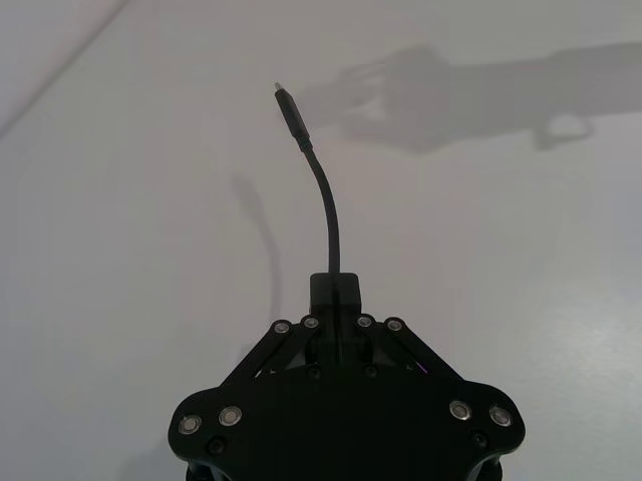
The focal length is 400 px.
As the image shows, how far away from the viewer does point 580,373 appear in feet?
0.675

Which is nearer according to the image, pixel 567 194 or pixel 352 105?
pixel 567 194

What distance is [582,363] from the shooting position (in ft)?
0.682

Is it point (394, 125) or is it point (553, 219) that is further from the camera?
point (394, 125)

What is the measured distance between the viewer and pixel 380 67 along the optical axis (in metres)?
0.314

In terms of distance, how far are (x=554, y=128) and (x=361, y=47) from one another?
0.162 metres

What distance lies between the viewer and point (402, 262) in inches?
9.46

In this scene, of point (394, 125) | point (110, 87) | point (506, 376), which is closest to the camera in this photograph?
point (506, 376)

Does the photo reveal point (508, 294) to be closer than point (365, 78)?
Yes

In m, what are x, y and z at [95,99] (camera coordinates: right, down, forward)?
(-0.190, -0.121, 0.331)

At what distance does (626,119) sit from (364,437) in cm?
30.7

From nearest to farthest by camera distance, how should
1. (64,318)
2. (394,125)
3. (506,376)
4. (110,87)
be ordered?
(506,376) < (64,318) < (394,125) < (110,87)

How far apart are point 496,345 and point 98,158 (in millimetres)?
303

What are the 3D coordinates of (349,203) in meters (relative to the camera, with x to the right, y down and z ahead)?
(0.019, -0.025, 0.261)

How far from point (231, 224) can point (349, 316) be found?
0.453 ft

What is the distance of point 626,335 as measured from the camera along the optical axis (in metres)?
0.212

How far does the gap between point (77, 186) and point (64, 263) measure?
0.205 feet

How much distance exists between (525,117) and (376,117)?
106 mm

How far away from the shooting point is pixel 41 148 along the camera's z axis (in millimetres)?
310

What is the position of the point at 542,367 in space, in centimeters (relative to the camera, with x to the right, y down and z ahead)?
(11.8, 6.7, 20.8)

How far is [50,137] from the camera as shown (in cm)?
31.5

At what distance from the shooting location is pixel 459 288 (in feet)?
0.757

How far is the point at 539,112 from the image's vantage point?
0.283 metres
